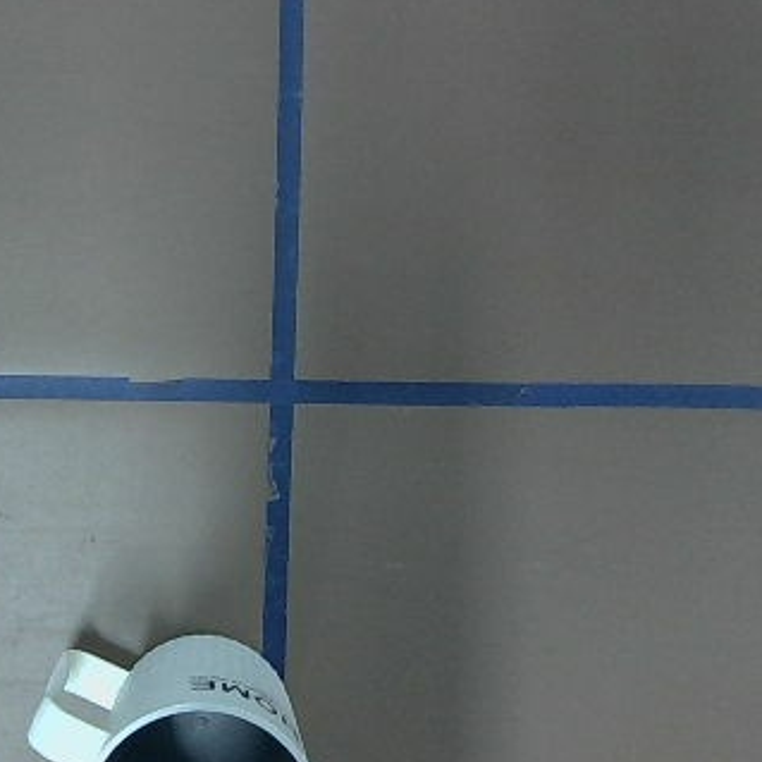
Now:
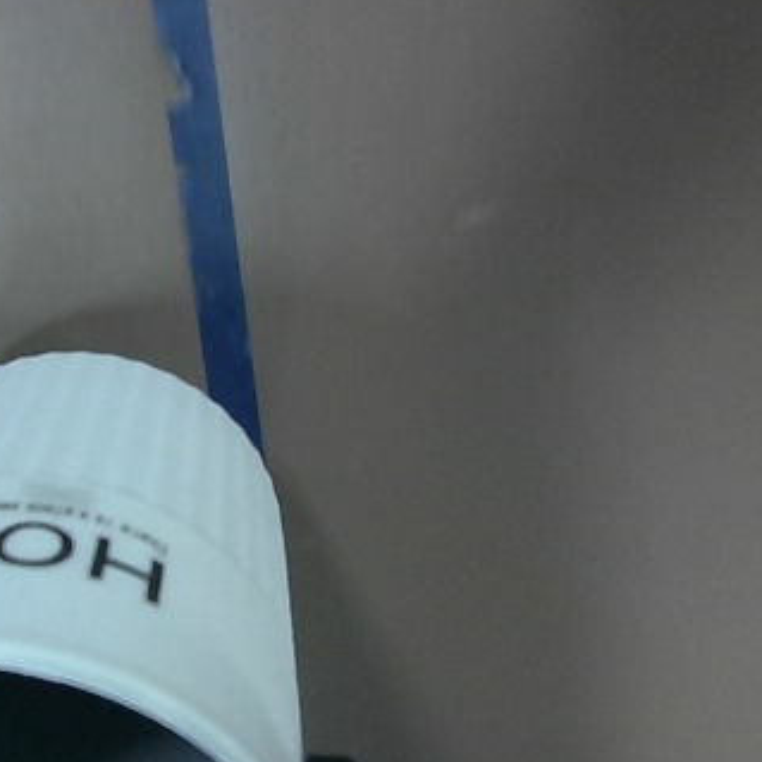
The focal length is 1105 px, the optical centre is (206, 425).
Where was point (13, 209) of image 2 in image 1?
[188, 534]
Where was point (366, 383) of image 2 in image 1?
[338, 636]
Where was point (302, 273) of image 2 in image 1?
[315, 580]
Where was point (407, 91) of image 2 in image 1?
[370, 508]
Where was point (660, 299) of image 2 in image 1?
[473, 613]
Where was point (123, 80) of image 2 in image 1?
[248, 486]
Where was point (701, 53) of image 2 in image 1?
[493, 510]
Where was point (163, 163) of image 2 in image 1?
[260, 523]
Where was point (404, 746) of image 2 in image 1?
out of view
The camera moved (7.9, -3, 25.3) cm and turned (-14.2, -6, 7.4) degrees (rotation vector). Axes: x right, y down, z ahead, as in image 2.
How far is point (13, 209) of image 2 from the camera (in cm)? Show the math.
In image 1: (188, 534)
Lens distortion: small
Corrected for the turn = (188, 534) rotated by (14.2, 6, -7.4) degrees = (301, 253)
Shift in x = 301 - 13 = 288 px
Pixels from centre = 301 - 206 = 95 px
Depth = (focal length * move right - pixels from centre * move ahead) / shift = (1105 * 7.9 - 95 * 25.3) / 288 = (8729.5 - 2403.5) / 288 = 6326 / 288 = 22.0 cm
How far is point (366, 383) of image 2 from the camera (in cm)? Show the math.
In image 1: (338, 636)
Lens distortion: small
Corrected for the turn = (338, 636) rotated by (14.2, 6, -7.4) degrees = (463, 335)
Shift in x = 463 - 366 = 97 px
Pixels from centre = 463 - 206 = 257 px
Depth = (focal length * move right - pixels from centre * move ahead) / shift = (1105 * 7.9 - 257 * 25.3) / 97 = (8729.5 - 6502.1) / 97 = 2227.4 / 97 = 23.0 cm
